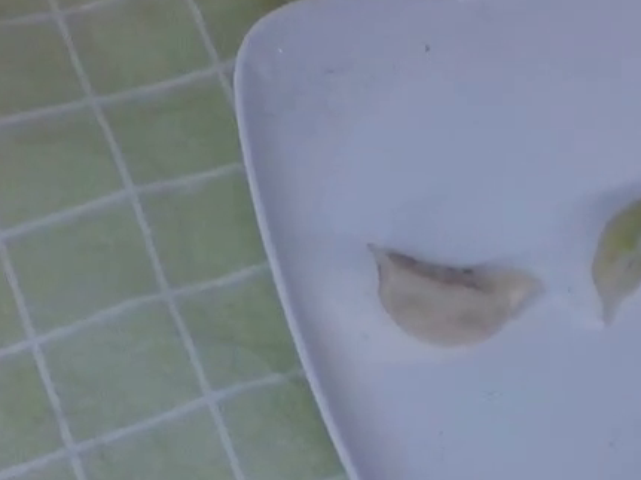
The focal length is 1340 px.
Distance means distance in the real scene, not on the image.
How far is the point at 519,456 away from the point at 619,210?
0.098m

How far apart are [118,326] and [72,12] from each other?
0.124m

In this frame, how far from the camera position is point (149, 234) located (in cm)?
45.6

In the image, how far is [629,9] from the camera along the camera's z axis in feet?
1.644

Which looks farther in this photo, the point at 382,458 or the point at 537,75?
the point at 537,75

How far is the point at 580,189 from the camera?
1.545 feet

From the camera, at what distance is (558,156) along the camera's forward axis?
476 mm

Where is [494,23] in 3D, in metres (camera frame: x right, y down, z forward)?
(0.063, -0.079, 0.494)

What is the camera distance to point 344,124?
47.3 cm

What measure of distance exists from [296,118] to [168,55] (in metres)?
0.056

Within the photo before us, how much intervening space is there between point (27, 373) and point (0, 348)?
1.3 cm

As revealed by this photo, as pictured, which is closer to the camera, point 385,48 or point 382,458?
point 382,458

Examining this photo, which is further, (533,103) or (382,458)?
(533,103)

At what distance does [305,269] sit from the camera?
0.448 m

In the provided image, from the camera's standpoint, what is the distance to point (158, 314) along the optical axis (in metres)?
0.444

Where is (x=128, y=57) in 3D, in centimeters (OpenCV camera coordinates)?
(-6.9, -6.6, 48.6)

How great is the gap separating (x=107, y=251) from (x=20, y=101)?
65mm

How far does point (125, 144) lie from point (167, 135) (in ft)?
0.049

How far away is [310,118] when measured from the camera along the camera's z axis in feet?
1.541

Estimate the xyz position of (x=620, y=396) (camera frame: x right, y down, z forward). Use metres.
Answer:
(0.098, 0.051, 0.440)

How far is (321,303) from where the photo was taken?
0.445 meters
